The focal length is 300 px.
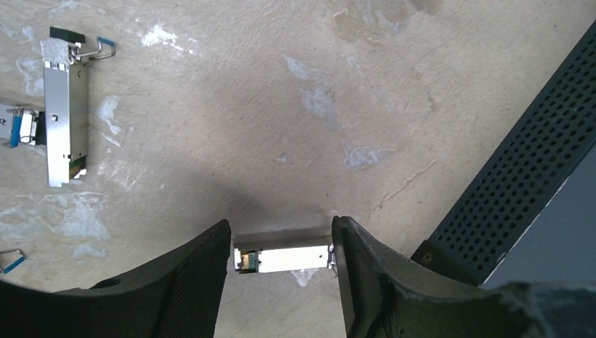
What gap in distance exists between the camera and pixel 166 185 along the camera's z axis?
0.456 ft

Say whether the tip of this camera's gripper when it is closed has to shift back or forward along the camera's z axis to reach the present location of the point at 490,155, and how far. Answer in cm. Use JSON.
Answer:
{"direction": "forward", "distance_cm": 2.5}

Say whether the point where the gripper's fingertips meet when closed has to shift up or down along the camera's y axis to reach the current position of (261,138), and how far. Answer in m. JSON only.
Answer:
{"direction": "up", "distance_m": 0.040}

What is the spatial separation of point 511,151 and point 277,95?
0.130 meters

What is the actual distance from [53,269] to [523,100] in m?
0.256

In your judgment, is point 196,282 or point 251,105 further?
point 251,105

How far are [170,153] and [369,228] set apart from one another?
11.0cm

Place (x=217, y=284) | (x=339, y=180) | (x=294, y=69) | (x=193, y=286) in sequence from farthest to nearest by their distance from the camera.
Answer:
(x=339, y=180) → (x=294, y=69) → (x=217, y=284) → (x=193, y=286)

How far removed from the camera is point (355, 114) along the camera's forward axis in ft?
0.490

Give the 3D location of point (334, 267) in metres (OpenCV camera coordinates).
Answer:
(0.018, 0.054, 0.170)

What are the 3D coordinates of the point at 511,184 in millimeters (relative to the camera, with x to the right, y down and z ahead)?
(107, 6, 153)

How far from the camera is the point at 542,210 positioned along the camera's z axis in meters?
0.135

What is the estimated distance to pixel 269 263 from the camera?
5.94 inches

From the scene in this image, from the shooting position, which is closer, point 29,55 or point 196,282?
point 196,282

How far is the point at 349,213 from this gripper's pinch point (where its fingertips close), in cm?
3.7

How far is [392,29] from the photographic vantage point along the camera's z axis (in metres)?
0.142

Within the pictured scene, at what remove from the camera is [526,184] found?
5.79 inches

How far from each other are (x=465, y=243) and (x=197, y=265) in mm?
137

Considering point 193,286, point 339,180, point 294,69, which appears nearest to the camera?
point 193,286

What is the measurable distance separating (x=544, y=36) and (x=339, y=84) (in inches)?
4.65

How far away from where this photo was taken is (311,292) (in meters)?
0.173

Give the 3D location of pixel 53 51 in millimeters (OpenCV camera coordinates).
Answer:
(-87, -42, 104)

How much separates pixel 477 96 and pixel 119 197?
18.7cm

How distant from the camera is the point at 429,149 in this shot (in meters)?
0.164

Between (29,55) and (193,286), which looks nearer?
(193,286)

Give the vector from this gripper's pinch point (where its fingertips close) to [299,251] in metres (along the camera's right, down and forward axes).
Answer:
(0.006, 0.016, 0.004)

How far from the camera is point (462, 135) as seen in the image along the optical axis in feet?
0.544
